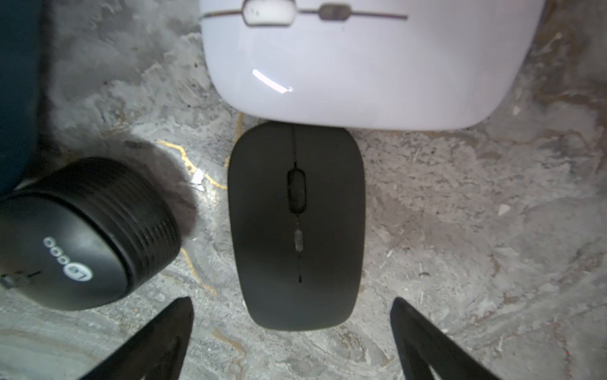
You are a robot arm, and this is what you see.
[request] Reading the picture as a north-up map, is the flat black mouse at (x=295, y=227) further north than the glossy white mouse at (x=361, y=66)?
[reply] no
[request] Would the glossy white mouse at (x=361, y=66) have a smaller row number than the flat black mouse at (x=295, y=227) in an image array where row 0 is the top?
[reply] yes
